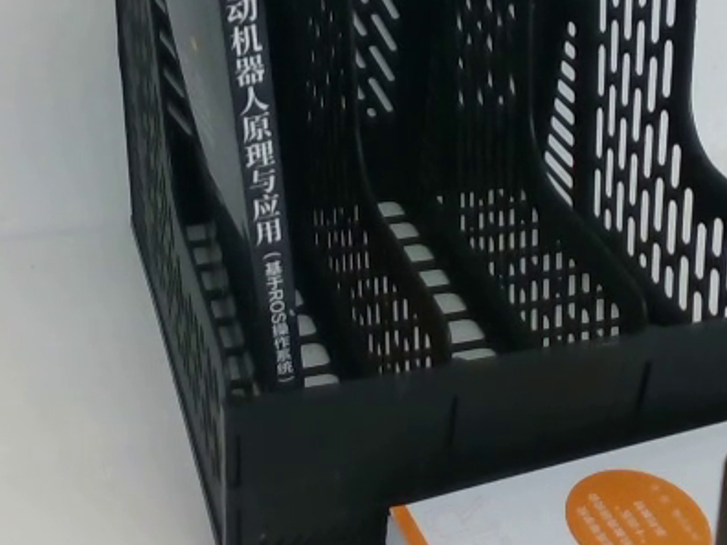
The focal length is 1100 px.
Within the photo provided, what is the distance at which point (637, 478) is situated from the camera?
41.4cm

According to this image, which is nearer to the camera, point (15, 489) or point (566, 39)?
point (15, 489)

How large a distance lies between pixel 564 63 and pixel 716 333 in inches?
8.42

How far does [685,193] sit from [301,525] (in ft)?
0.786

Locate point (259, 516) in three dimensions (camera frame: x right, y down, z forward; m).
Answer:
(-0.039, 0.092, 0.418)

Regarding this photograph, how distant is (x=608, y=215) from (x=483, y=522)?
222mm

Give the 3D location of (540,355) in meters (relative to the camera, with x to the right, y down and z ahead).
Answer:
(0.066, 0.031, 0.411)

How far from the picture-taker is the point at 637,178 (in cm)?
54.6

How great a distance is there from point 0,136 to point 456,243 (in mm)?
249

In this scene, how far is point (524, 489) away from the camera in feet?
1.349

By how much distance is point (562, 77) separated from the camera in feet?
1.949

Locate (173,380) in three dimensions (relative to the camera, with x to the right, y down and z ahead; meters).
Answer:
(-0.091, 0.052, 0.533)

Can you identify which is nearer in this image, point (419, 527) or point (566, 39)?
point (419, 527)

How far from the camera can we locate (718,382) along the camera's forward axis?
450 millimetres

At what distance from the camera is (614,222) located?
1.854ft

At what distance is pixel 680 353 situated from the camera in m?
0.433

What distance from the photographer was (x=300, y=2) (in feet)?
1.783

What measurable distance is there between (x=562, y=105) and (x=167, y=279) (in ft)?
0.785

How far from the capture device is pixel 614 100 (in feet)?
1.825

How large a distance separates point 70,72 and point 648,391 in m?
0.332
